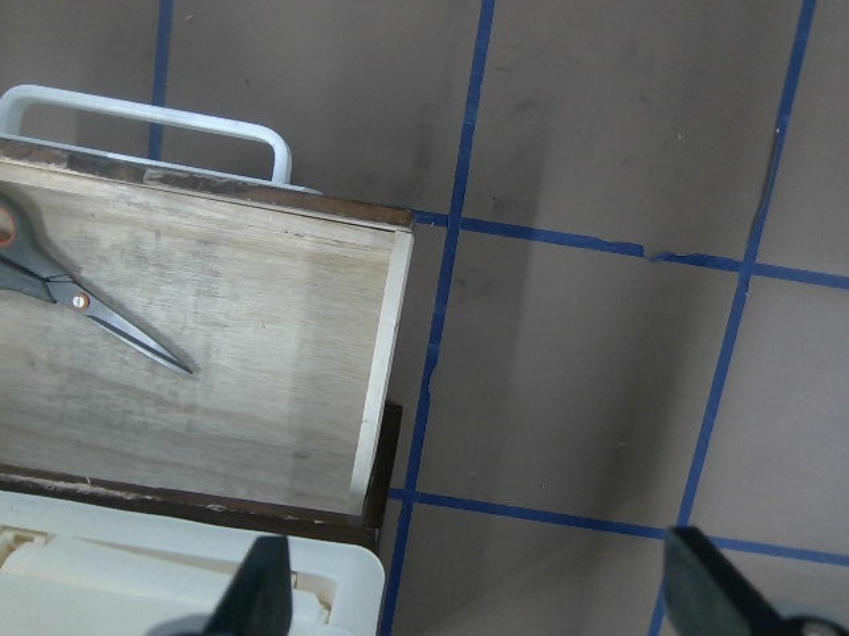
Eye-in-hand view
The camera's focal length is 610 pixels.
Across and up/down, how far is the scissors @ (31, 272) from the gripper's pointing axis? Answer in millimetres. left: 263mm, up: 66mm
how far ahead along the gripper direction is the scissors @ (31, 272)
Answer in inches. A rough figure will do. approx. 9in
